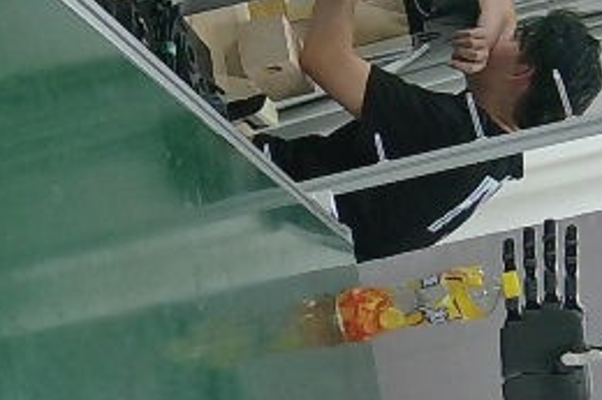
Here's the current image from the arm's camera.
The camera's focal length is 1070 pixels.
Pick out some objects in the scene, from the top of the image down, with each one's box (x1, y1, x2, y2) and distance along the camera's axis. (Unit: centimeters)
1. cardboard box: [185, 5, 255, 97], 202.3 cm
2. cardboard box: [236, 16, 313, 99], 199.2 cm

